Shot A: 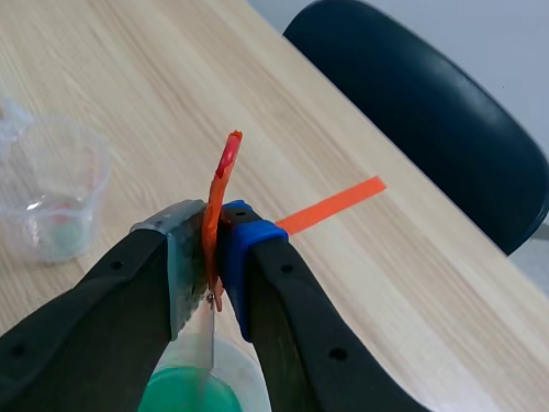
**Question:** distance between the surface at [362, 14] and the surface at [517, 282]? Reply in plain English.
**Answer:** Approximately 39.8 cm.

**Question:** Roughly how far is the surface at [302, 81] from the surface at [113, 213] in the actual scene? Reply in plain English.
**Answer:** Straight line: 32.1 cm.

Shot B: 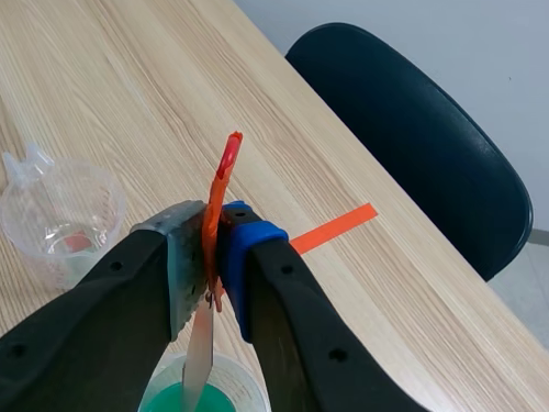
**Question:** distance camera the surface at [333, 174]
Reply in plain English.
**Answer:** Its depth is about 55.7 cm.

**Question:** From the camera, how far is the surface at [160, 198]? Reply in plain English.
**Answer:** I'd say 46.3 cm.

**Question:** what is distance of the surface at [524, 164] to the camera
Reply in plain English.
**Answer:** Roughly 129.5 cm.

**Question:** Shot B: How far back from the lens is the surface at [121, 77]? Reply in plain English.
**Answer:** Roughly 54.5 cm.

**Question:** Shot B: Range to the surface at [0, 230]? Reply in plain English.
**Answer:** I'd say 39.1 cm.

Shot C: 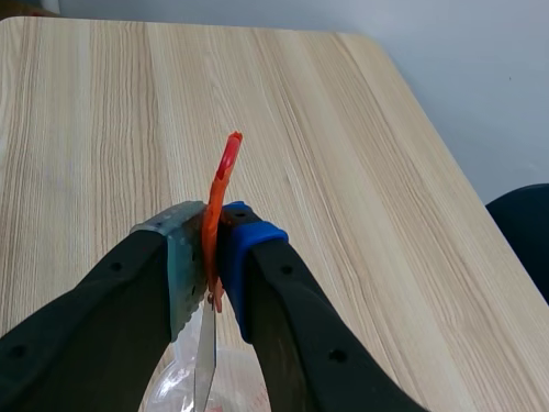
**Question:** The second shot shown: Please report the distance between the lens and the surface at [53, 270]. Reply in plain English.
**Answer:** Around 34.2 cm.

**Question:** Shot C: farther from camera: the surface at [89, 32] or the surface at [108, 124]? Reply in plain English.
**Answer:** The surface at [89, 32] is more distant.

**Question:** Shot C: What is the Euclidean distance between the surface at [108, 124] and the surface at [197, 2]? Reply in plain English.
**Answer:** roughly 40.4 cm

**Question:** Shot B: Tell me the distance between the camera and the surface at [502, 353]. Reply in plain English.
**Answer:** Maybe 47.6 cm.

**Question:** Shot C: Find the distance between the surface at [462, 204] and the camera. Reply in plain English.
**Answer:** 55.5 cm from the camera.

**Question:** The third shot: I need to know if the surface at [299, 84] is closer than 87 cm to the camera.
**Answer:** Yes

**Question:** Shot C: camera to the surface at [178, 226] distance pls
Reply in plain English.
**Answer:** Close to 10.7 cm.

